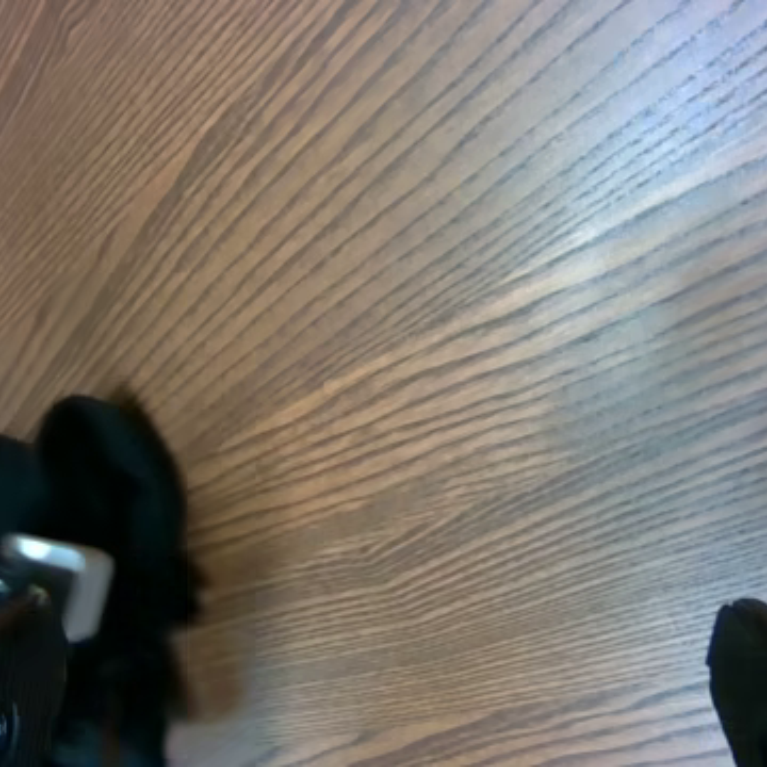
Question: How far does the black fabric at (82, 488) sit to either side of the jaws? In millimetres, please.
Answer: 157 left

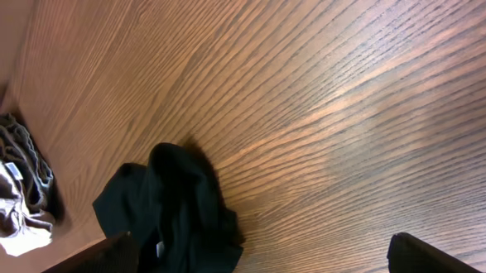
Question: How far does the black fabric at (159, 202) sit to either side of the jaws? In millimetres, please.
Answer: 116 left

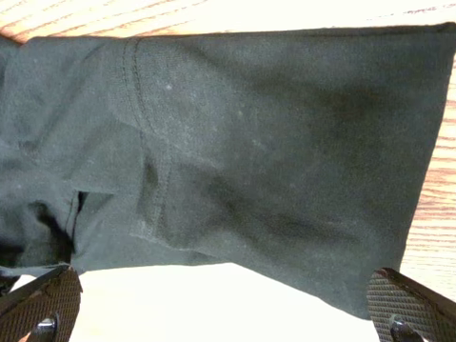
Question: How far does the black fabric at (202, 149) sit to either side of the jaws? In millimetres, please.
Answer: 14 left

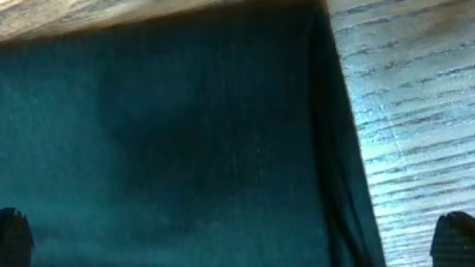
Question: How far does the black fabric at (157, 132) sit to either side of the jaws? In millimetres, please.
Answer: 22 left

